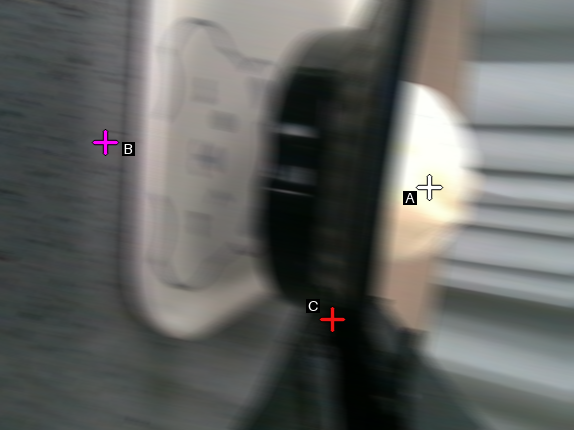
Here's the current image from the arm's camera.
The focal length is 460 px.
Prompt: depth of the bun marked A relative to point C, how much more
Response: 4.7 cm

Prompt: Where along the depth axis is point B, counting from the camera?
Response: 14.9 cm

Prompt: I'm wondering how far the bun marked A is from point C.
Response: 6.3 cm

